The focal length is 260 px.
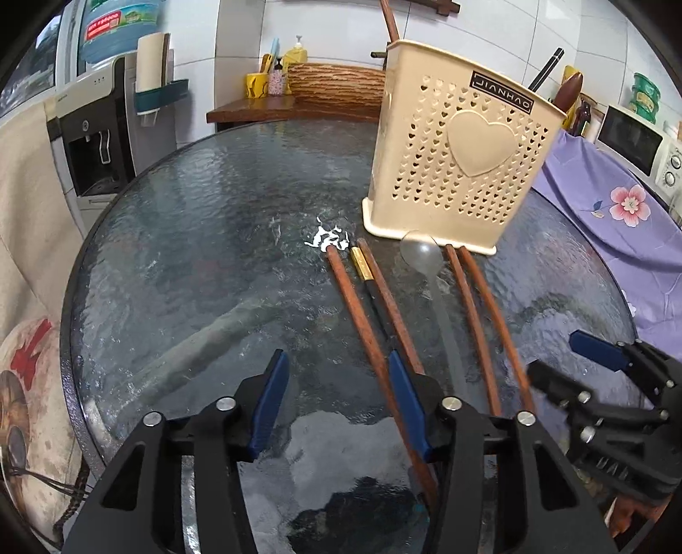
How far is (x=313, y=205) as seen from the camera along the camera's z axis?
0.789 feet

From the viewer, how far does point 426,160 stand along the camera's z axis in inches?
6.41

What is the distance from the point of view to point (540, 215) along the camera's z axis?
1.136ft

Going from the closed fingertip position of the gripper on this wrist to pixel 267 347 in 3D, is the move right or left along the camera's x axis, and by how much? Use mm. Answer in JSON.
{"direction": "left", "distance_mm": 40}

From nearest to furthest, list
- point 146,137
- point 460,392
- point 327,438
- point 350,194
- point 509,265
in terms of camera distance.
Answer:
point 327,438 < point 460,392 < point 509,265 < point 350,194 < point 146,137

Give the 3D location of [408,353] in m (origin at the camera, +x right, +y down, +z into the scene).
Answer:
(0.038, 0.037, 0.139)

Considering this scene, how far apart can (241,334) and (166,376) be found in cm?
5.2

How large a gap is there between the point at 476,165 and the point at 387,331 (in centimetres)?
13.7

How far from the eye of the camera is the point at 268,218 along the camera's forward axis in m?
0.219

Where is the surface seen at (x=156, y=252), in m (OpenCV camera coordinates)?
(-0.150, -0.028, 0.174)

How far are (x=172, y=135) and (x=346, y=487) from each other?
1.011 meters

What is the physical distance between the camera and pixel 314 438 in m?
0.108

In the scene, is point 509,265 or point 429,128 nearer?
point 429,128

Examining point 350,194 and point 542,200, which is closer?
point 350,194

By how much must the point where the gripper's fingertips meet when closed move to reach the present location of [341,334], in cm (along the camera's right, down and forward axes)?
(0.1, -0.7, 1.9)

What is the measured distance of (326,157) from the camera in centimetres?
33.8

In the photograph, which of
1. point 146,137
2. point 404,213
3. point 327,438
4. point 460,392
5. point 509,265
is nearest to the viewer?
point 327,438

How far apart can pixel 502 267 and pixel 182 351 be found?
267 mm

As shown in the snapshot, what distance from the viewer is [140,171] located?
548mm

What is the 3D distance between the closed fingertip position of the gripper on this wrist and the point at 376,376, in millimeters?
24

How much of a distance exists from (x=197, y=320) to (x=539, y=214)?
20.09 inches

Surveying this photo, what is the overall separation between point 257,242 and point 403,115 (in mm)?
142

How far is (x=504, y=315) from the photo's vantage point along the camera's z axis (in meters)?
0.176

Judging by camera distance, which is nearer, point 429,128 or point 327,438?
point 327,438

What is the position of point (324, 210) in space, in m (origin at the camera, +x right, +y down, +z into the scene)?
(-0.015, -0.071, 0.236)

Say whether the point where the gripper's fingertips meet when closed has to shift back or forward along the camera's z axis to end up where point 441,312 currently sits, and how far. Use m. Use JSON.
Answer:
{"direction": "forward", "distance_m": 0.038}

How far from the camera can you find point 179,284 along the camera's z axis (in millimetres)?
157
